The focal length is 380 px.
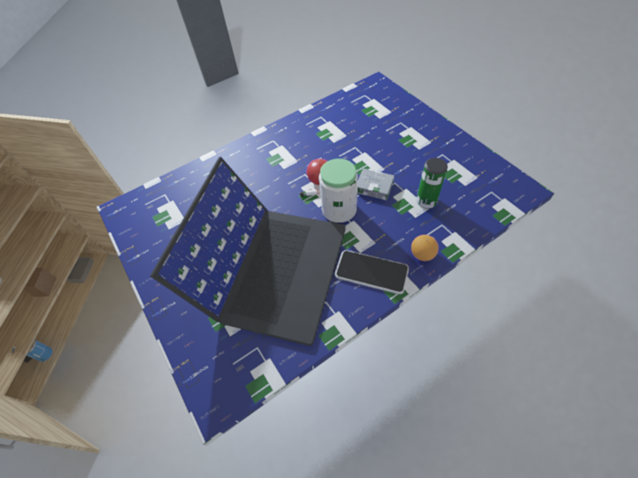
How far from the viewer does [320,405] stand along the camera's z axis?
5.044 feet

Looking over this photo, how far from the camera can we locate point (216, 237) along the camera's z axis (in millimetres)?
827

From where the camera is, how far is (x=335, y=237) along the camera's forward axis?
3.030 feet

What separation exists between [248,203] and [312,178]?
0.618 ft

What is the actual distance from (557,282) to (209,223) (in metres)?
1.684

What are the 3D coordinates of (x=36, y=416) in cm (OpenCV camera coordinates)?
(-108.7, 68.2, 145.0)

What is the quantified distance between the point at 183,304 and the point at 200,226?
19.9 centimetres

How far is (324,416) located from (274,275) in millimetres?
905

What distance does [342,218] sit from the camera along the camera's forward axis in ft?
3.097

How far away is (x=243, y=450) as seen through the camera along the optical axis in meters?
1.463

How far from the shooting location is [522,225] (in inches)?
77.45

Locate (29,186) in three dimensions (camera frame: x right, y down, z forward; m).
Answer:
(-1.204, -0.220, 1.566)

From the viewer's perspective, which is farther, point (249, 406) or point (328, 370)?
point (328, 370)

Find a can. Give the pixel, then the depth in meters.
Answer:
(431, 182), 0.888 meters

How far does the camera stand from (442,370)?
1.584 metres

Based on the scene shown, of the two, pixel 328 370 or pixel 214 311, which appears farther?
pixel 328 370

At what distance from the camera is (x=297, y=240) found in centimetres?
92.5

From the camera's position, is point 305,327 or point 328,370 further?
point 328,370

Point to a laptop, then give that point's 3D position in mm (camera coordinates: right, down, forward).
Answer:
(250,260), at (-163, 52, 900)

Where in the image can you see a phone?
[372, 272]

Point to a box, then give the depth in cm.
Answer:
[375, 184], 99.5 cm
